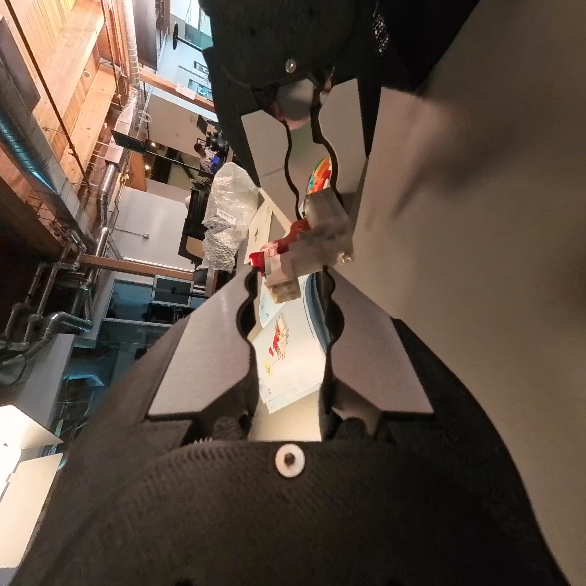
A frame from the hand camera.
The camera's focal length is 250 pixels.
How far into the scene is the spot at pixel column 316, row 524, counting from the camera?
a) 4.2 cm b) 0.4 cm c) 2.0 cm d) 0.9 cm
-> a
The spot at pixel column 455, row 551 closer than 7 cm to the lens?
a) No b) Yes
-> b
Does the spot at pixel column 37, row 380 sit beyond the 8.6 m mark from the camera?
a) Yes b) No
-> b
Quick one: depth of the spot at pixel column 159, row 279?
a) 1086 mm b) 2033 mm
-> b
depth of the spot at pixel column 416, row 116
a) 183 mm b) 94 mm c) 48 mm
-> a
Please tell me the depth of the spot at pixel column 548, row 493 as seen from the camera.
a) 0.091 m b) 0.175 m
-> a
